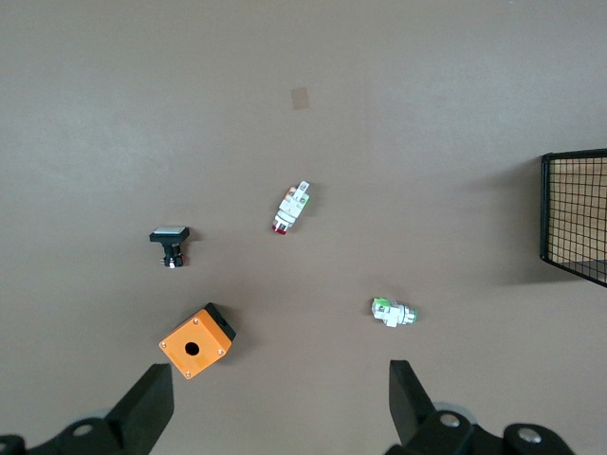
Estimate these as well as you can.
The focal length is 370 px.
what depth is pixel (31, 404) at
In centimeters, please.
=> Roughly 64.2 centimeters.
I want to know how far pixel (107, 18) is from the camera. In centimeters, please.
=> Pixel (107, 18) sits about 52.5 centimeters away.
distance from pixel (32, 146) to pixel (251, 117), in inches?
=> Roughly 13.6 inches in a straight line.
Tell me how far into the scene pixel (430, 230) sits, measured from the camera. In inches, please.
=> Estimated at 21.7 inches.
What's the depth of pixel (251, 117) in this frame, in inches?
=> I'd say 21.1 inches.
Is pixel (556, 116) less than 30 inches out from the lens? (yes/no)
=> Yes.
